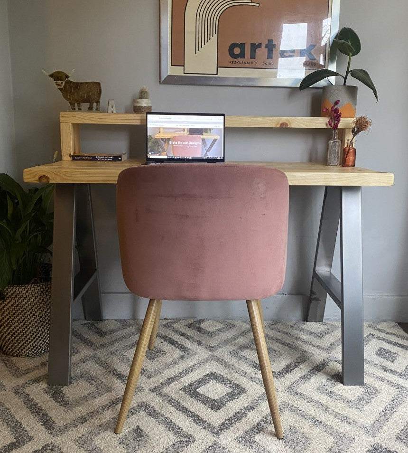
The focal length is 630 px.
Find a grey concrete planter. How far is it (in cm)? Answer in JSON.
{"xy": [343, 97], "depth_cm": 253.6}
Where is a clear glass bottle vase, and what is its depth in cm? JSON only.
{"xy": [334, 149], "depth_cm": 252.7}
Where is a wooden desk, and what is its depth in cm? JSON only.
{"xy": [296, 174], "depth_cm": 218.9}
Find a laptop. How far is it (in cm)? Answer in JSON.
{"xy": [184, 137], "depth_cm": 246.6}
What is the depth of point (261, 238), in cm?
193.3
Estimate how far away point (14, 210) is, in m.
2.400
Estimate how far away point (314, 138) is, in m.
2.696
